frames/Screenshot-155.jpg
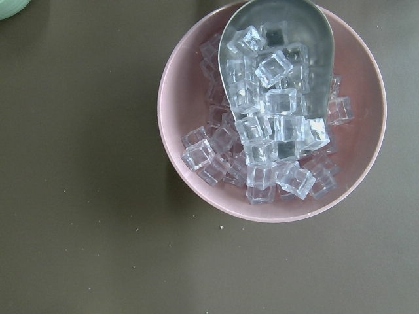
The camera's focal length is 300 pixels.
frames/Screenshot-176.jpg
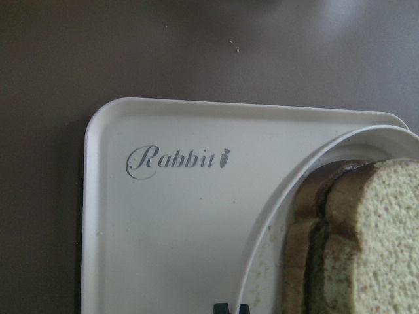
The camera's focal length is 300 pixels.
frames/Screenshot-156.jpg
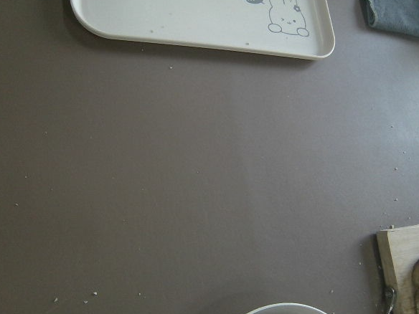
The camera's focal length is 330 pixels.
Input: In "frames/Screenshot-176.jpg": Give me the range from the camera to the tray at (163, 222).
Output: Estimated at 24.9cm.
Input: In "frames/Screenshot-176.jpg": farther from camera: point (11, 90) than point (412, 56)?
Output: no
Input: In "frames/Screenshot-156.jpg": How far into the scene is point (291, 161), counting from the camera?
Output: Roughly 36.6cm from the viewpoint.
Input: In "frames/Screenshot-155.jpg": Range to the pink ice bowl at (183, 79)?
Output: The pink ice bowl at (183, 79) sits about 30.0cm away.
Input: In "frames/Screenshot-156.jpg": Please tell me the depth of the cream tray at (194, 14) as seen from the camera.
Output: I'd estimate 36.6cm.
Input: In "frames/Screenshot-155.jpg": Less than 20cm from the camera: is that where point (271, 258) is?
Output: no
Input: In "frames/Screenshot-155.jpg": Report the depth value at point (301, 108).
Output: Its depth is about 27.1cm.
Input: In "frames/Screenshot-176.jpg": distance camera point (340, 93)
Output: Around 32.1cm.
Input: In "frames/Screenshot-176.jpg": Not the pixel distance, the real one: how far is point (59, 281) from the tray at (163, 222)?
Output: Best guess: 8.5cm.
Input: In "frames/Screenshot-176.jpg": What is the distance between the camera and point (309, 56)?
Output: About 32.0cm.
